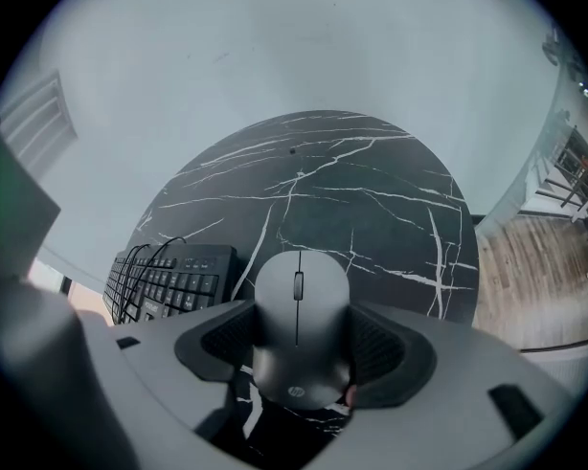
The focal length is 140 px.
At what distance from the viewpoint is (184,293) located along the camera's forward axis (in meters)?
0.12

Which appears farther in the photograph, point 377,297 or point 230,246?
point 230,246

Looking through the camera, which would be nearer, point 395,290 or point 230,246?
point 395,290

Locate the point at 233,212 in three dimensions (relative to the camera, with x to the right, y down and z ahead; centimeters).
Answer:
(-9.1, -3.4, 20.5)

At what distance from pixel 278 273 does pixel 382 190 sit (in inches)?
5.99

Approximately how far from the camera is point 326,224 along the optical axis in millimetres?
150

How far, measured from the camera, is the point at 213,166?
34.7 centimetres

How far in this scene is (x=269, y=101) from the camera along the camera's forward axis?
39.7cm

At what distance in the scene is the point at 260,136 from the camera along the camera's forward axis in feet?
1.19

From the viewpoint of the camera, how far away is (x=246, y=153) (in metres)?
0.32

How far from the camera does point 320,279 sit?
0.08 m

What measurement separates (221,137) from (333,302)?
74.1 cm

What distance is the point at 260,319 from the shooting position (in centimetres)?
8.1

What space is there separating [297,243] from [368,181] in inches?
4.73

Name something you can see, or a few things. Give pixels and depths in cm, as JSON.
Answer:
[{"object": "grey mouse", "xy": [300, 290], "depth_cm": 7.9}, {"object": "black keyboard", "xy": [175, 274], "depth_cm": 13.7}, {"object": "round black table", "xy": [372, 199], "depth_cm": 14.9}]

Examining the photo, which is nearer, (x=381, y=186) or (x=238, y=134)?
(x=381, y=186)

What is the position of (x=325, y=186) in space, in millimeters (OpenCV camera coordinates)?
(40, -64, 180)

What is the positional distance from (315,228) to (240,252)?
8.9 centimetres
